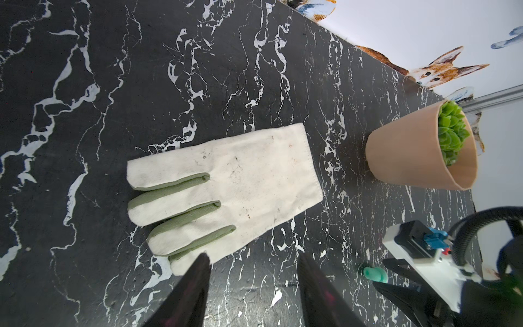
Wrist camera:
With a tolerance of 3 centimeters, is the gripper pointed at the white glove? Return a boolean. Answer: false
The potted plant, relative to the gripper: left side or right side? Answer: right
If I wanted my jaws lined up with the green succulent, how far would I slide sideways? [centimetres] Answer: right 30.0
depth of the white glove
[centimetres] Just the number. Answer: 23.9
